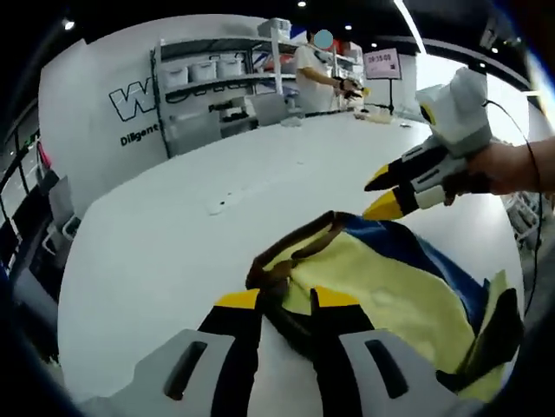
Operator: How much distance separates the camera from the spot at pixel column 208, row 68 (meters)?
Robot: 1.460
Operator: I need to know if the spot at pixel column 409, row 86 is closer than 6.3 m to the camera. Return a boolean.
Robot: True
